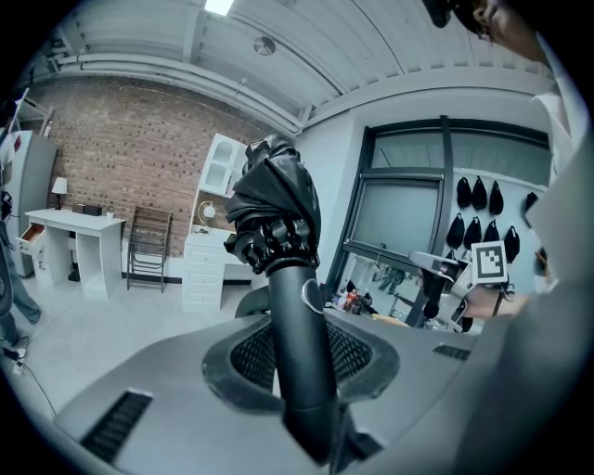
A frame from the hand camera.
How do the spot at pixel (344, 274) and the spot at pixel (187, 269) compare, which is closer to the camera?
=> the spot at pixel (187, 269)
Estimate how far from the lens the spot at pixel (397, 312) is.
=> 1.30 meters
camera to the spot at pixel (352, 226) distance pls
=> 1.52 meters
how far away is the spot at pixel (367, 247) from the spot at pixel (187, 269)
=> 1.81 meters
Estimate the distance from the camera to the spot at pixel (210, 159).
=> 1.29 meters
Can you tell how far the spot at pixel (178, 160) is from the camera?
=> 1.31 meters
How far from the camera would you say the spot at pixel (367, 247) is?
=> 1.38 meters
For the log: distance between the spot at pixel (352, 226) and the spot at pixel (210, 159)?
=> 1.77 meters
